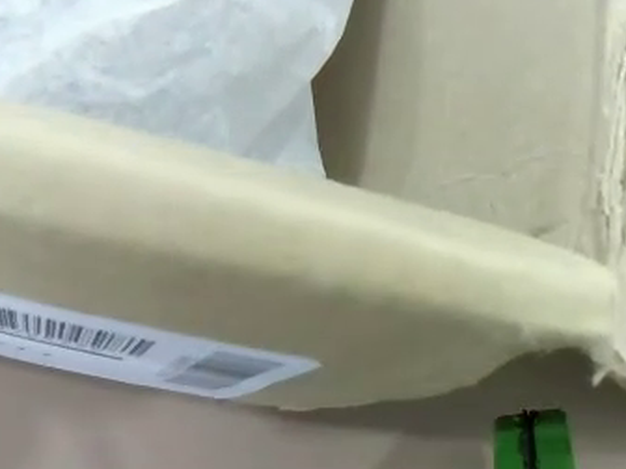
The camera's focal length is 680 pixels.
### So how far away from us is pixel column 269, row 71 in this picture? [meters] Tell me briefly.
The distance from the camera to pixel column 269, row 71 is 0.089 m.

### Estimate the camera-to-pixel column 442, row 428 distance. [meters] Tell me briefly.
The range from the camera to pixel column 442, row 428 is 0.177 m.

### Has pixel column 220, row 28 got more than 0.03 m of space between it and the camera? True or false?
true

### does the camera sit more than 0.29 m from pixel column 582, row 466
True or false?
false

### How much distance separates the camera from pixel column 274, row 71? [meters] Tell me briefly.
In camera coordinates, pixel column 274, row 71 has a depth of 0.090 m.

